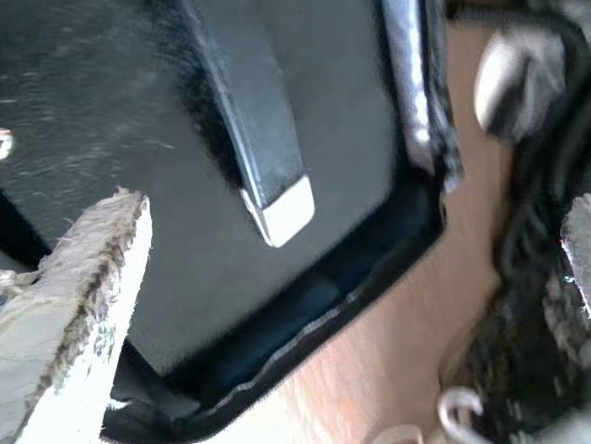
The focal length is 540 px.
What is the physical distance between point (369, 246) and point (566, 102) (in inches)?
16.76

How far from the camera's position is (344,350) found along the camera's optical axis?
580mm

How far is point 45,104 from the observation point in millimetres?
158

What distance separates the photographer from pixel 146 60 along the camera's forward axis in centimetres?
17.3

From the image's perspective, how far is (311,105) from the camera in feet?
0.736

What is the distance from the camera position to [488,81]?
56.4 centimetres

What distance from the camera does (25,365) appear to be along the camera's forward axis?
0.246 feet

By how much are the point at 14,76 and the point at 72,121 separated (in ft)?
0.065

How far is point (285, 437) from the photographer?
566 mm

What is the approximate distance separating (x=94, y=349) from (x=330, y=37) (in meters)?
0.166

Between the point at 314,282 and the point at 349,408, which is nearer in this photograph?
the point at 314,282

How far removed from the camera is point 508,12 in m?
0.497

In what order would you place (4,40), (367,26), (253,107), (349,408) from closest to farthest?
(4,40), (253,107), (367,26), (349,408)

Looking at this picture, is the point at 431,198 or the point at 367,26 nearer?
the point at 367,26

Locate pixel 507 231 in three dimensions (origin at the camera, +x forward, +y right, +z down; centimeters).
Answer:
(70.1, 27.5, 1.3)

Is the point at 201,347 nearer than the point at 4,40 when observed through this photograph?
No

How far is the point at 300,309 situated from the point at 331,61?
0.370 feet

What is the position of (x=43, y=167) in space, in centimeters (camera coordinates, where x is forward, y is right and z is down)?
(16.4, -7.4, -1.6)

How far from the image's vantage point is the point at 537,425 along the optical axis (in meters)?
0.812

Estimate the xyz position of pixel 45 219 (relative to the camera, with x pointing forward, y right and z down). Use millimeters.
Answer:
(170, -76, -1)

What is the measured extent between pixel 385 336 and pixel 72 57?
52.4 cm

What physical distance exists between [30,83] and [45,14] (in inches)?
0.73

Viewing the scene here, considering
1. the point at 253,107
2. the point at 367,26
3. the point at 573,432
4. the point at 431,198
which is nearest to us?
the point at 253,107
